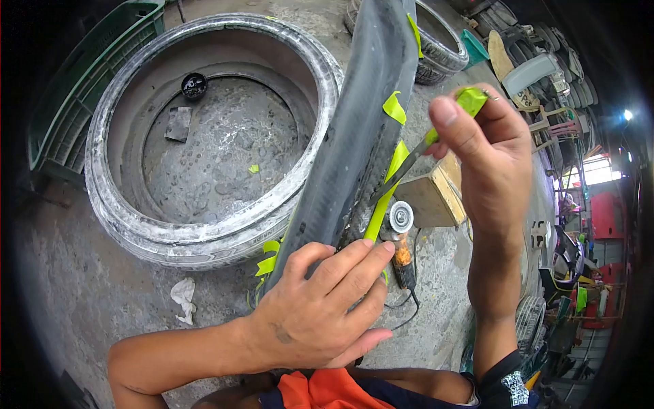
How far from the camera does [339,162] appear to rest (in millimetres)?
202

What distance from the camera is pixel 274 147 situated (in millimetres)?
522

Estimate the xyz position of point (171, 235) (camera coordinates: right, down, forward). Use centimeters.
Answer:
(-23.7, 3.0, 23.4)

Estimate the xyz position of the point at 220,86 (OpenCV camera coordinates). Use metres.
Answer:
(-0.340, -0.382, 0.468)

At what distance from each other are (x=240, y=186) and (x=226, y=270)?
212 millimetres

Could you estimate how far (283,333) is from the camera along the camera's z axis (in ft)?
0.481

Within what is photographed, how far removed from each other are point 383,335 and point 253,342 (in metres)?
0.121

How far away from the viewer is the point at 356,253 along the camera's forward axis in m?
0.162

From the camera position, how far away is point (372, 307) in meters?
0.157

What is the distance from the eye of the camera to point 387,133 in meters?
0.167

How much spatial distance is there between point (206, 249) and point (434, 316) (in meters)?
0.805

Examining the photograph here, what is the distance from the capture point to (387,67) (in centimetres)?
18.1

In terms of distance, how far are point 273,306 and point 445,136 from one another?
0.582 feet

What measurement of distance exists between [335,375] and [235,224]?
32.6 centimetres

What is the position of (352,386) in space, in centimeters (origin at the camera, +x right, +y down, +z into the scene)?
(3.1, 29.6, 26.9)

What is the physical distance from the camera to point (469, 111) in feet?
0.319

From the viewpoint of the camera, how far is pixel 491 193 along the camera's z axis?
0.348 feet

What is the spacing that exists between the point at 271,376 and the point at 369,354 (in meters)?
0.332
